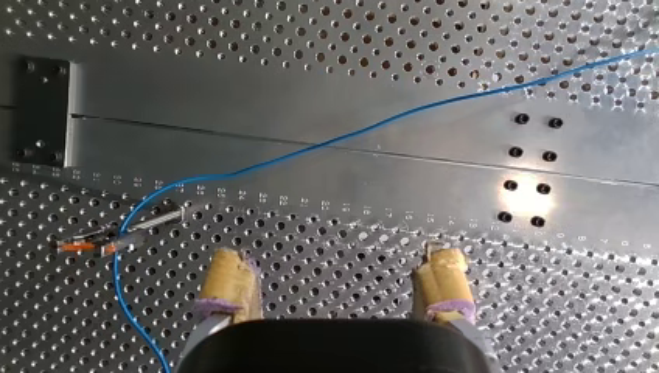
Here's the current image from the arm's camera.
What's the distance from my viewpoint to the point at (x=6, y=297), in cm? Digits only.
46.3

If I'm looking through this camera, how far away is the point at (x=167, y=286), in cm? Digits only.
45.5

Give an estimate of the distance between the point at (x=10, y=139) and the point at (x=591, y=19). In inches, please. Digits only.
21.4

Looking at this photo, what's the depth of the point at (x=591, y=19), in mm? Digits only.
413

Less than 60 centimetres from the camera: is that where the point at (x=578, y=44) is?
Yep.

